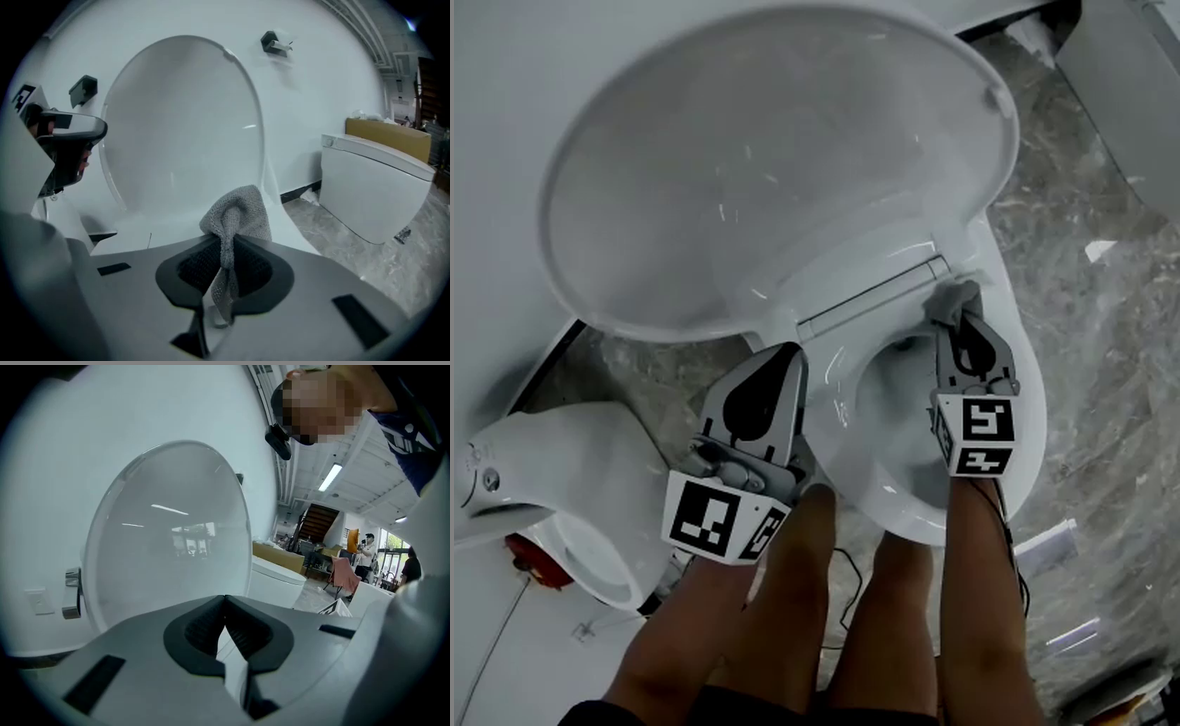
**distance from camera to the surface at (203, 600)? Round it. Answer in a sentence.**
It's 0.1 m away.

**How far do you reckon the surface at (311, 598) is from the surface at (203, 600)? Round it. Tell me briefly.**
Around 2.4 m, point to point.

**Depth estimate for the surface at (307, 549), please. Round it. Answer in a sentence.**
That's 3.3 m.

